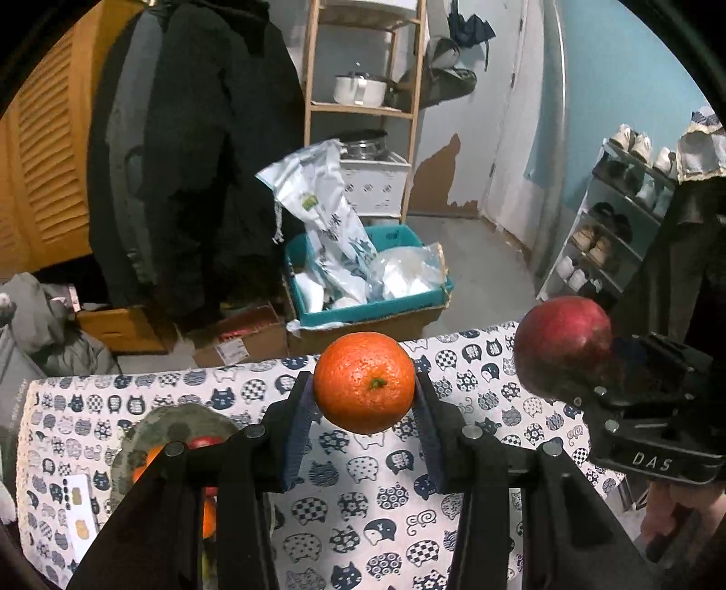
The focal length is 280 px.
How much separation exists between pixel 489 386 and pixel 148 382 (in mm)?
561

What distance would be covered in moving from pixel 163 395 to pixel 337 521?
30.5 cm

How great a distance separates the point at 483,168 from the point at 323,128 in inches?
49.81

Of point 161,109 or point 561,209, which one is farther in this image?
point 561,209

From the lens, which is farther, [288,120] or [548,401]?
[288,120]

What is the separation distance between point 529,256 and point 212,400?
1782mm

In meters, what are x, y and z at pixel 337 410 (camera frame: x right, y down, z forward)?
(-0.009, 0.040, 0.101)

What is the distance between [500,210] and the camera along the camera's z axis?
1690 mm

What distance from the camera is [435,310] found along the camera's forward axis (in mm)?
649

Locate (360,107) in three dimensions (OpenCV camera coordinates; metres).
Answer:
(0.000, -0.516, 0.593)

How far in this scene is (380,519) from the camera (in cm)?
26.2

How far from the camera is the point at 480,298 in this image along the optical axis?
1190mm

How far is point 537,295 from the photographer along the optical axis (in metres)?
1.27

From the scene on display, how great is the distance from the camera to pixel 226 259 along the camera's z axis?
59.0 centimetres

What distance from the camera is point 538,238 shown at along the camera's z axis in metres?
1.33

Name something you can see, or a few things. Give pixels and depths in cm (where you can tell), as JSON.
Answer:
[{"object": "small white card", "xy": [79, 504]}, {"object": "apple", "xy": [562, 347], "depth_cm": 12.6}, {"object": "shoe rack", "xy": [626, 227]}, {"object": "grey-green plate", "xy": [181, 420], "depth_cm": 31.6}]

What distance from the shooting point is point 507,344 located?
1.556ft

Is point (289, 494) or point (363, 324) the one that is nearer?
point (289, 494)
